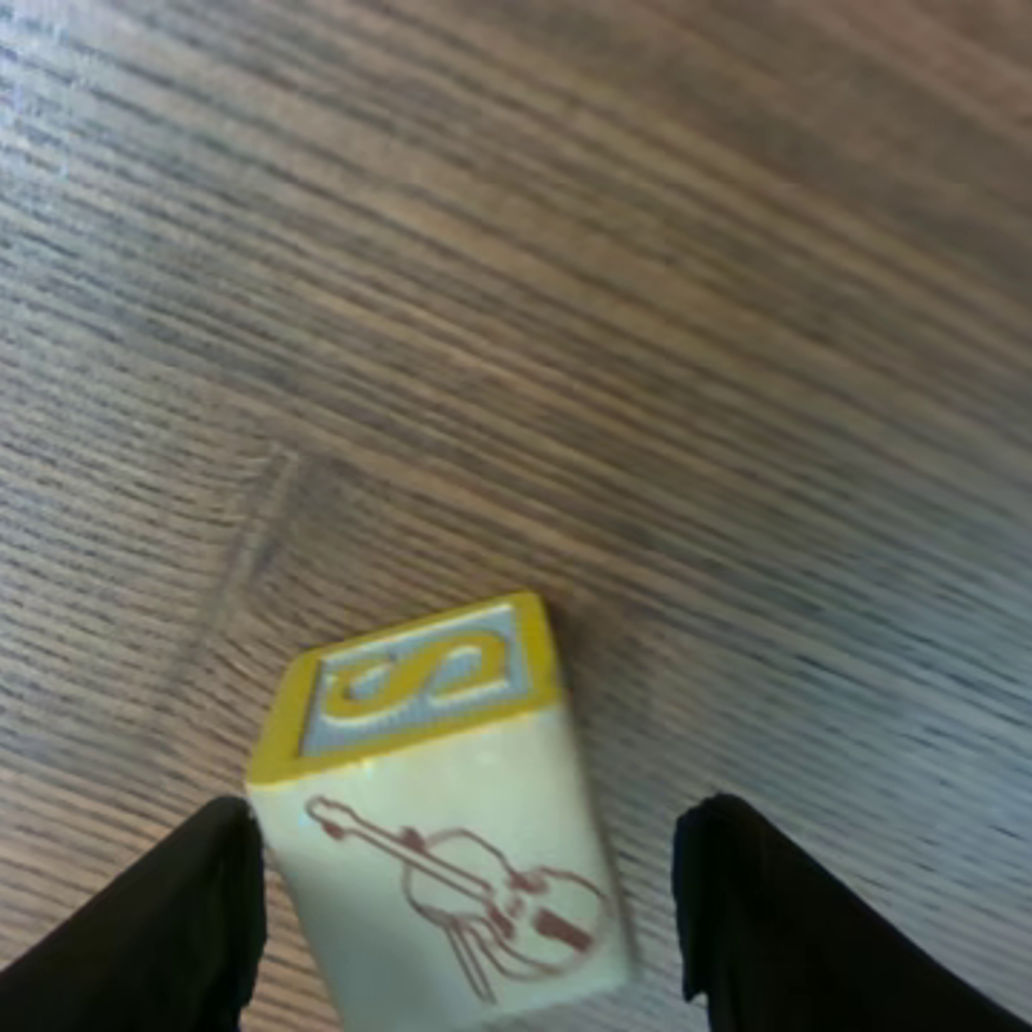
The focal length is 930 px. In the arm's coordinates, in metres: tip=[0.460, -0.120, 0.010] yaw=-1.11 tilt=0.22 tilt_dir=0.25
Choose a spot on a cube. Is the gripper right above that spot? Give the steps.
Cube: pixel (414, 772)
Spot straight below the gripper: (475, 847)
Gap right in the picture ≈ -0.006 m
Gap up in the picture ≈ 0.015 m
Picture right, in the arm's axes = (cos(yaw), sin(yaw)) = (cos(-1.11), sin(-1.11)) = (0.445, -0.896)
Picture up, in the arm's axes = (-sin(yaw), cos(yaw)) = (0.896, 0.445)
Move = gap right · picture right + gap up · picture up = -0.006 · (0.445, -0.896) + 0.015 · (0.896, 0.445) = (0.011, 0.012) m
Target = tip + move = (0.460, -0.120) + (0.011, 0.012) = (0.471, -0.108) m
Distance to move = √(0.011² + 0.012²) = 0.016 m
Lined up (within 0.02 m)? 0.016 < 0.02, so yes
